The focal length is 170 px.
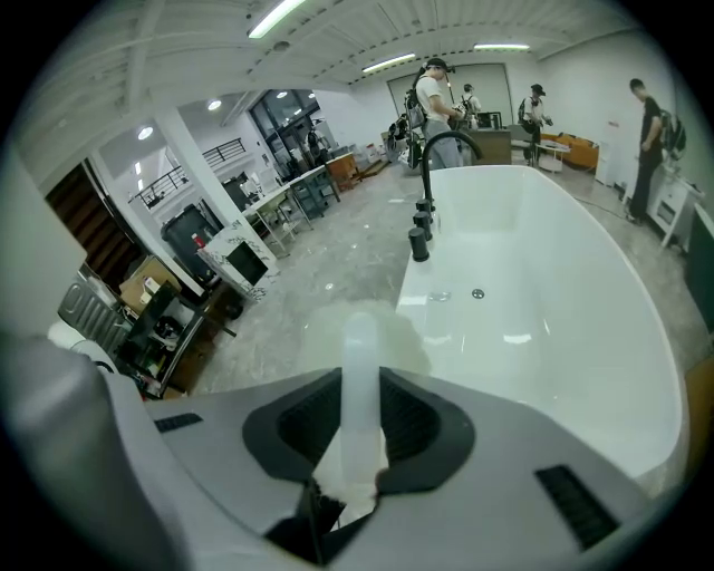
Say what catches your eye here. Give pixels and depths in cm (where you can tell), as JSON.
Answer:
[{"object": "black faucet", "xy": [424, 218], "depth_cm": 44.5}, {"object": "bathtub", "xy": [558, 301]}, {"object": "pale translucent handle", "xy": [359, 340]}]

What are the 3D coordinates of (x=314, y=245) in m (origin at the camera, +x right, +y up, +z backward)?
(-0.627, 0.538, -2.139)

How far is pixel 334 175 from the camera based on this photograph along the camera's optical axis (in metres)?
3.424

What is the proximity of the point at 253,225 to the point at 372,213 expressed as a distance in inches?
67.47

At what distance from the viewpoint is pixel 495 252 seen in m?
0.893

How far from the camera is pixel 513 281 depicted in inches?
28.72

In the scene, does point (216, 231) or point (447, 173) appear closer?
point (447, 173)

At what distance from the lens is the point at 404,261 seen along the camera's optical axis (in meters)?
1.328

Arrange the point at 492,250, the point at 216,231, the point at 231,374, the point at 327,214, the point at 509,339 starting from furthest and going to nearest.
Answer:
the point at 327,214, the point at 216,231, the point at 231,374, the point at 492,250, the point at 509,339

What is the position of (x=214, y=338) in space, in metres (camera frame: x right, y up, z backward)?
(-1.757, -0.619, -1.593)

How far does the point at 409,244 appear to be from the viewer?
144.3 cm

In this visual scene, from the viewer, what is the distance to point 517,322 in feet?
1.982

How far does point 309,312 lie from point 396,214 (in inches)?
58.85

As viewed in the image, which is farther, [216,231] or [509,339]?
[216,231]

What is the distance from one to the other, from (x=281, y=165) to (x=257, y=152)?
4.677 feet

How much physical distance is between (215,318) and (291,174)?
7.013 metres

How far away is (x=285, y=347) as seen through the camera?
1151mm

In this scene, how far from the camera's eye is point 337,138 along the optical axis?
180.74 inches
